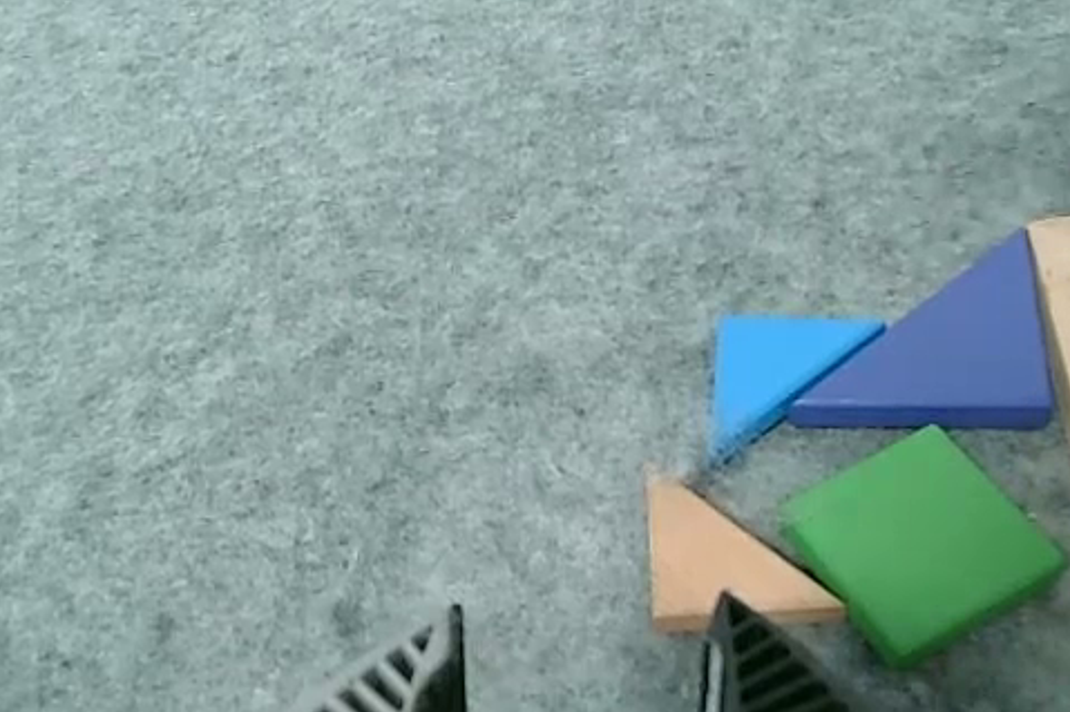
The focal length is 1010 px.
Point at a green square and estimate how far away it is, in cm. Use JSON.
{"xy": [912, 534], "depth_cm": 17.1}
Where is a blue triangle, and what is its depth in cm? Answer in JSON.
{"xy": [961, 362], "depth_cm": 19.3}
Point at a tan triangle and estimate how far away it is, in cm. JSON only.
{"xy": [702, 552], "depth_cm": 17.8}
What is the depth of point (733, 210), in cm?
22.4
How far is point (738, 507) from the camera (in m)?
0.186
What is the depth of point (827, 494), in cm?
17.6
